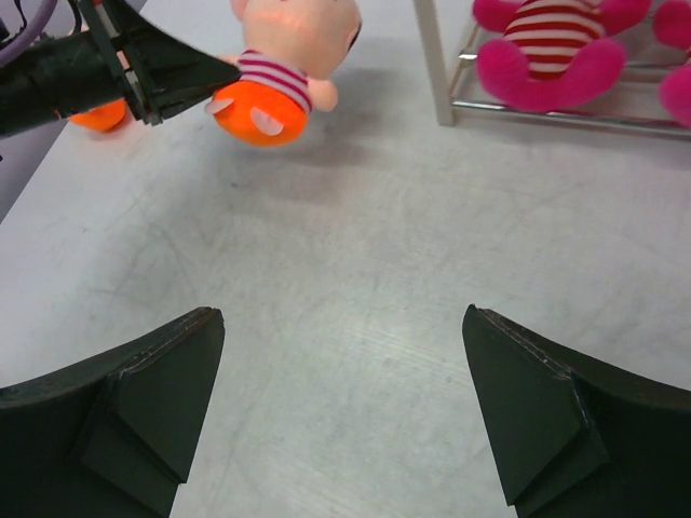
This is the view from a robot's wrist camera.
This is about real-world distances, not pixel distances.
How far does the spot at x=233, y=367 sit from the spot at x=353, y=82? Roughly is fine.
Close to 14 inches.
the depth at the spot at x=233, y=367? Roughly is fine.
Estimated at 16 inches.
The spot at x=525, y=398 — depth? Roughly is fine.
4 inches, roughly.
